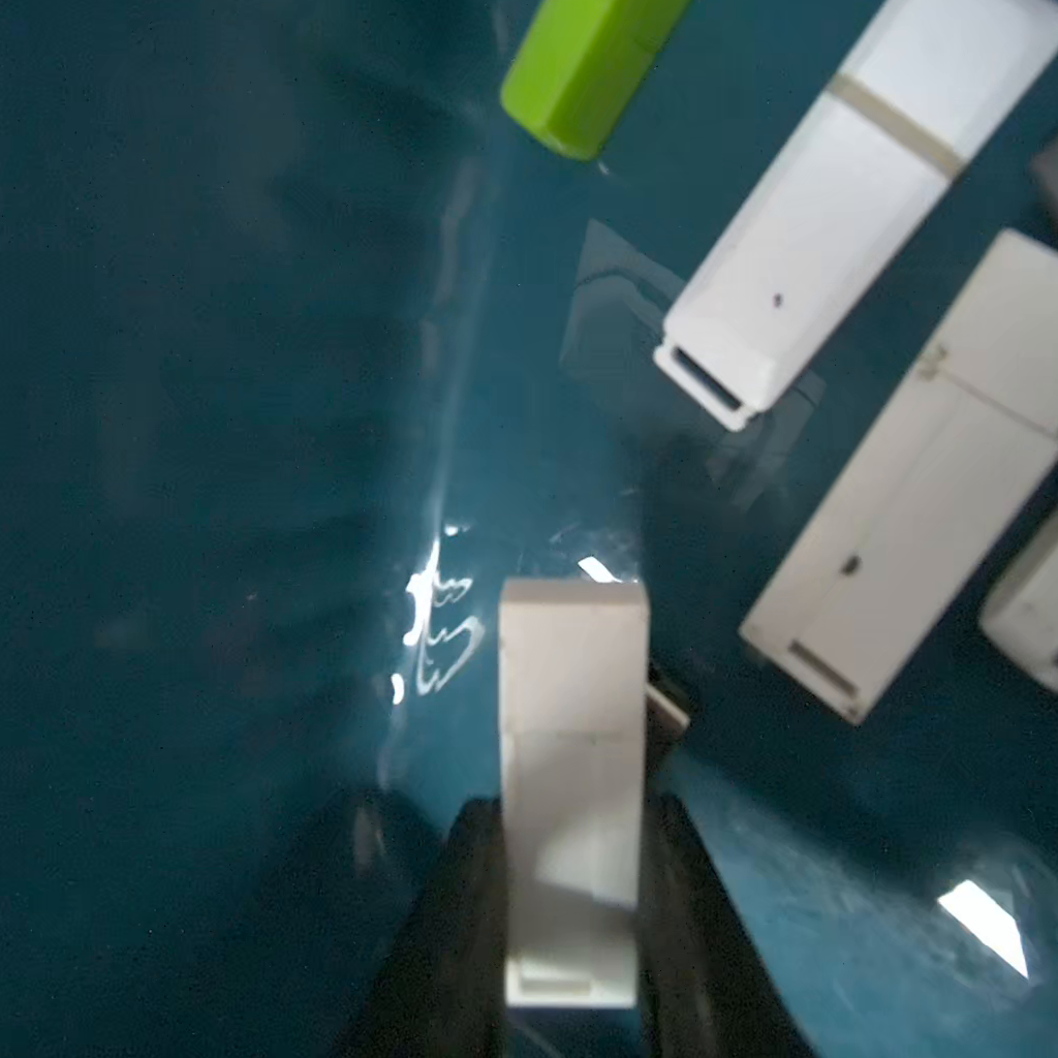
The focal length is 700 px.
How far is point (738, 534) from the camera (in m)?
0.099
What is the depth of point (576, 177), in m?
0.102
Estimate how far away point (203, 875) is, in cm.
10.8
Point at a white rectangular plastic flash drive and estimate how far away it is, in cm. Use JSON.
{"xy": [965, 34], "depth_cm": 7.5}
